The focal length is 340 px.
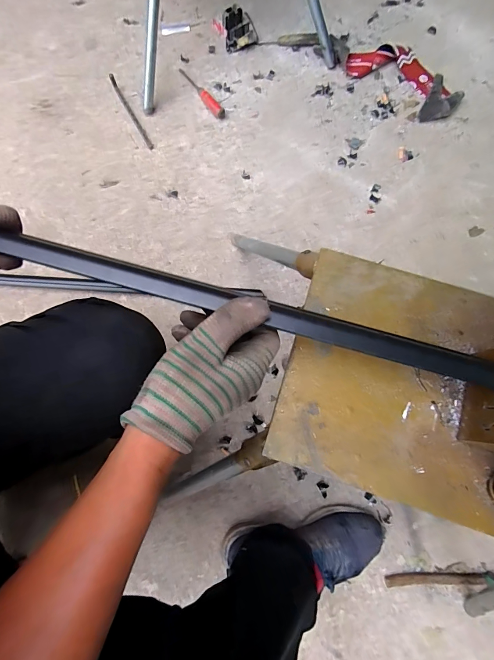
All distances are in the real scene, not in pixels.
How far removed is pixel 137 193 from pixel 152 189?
3.8cm

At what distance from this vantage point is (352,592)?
0.644 meters

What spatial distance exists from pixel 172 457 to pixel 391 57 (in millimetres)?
1123

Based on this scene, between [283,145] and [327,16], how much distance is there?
445 mm

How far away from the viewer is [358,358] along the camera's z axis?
1.107 feet

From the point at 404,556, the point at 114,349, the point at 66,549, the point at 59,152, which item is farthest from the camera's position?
the point at 59,152

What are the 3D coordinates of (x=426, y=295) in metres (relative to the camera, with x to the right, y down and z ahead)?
(0.183, -0.035, 0.355)

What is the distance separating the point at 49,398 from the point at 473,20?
52.91 inches

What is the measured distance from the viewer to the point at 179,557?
65.4cm

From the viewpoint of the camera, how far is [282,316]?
28.2 centimetres

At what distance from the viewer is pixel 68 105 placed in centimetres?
86.2

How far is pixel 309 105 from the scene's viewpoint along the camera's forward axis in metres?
0.873

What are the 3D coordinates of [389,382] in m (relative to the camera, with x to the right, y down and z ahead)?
(0.136, 0.050, 0.335)

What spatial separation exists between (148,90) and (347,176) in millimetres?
543

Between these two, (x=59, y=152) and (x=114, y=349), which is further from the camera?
(x=59, y=152)

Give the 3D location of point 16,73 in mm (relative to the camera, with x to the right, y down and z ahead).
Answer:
(-624, -695, 874)

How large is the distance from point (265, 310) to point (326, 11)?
1.141 meters

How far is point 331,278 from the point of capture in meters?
0.358

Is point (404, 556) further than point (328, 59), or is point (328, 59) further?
point (328, 59)

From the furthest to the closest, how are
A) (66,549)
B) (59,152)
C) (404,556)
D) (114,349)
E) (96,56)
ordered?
(96,56) > (59,152) > (404,556) > (114,349) > (66,549)

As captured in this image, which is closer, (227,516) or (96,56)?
(227,516)

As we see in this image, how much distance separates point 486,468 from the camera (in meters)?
0.322

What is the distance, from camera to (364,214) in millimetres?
814
